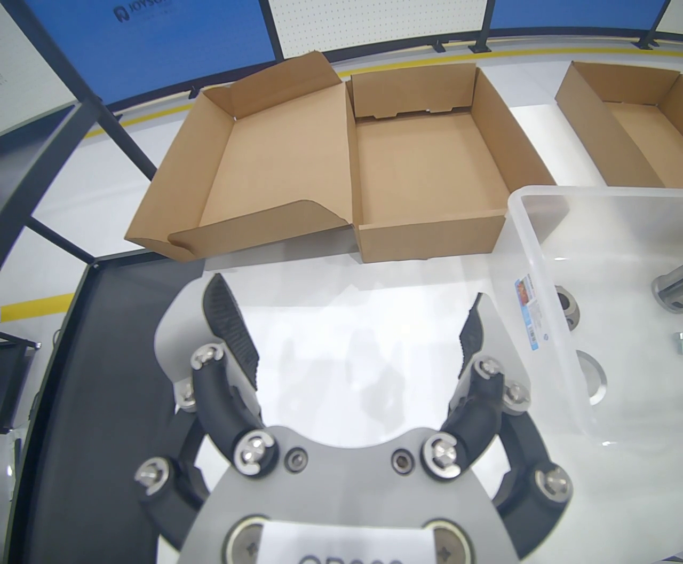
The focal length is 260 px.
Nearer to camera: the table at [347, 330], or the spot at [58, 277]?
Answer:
table at [347, 330]
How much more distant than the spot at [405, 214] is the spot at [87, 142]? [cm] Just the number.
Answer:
92.8
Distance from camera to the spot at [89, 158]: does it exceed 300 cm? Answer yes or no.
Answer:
No.
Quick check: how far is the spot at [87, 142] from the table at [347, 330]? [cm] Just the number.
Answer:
184.0
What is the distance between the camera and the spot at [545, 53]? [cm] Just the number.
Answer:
118.8
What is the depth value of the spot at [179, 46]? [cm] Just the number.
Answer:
110.7
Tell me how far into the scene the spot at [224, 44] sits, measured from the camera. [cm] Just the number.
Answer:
111.8
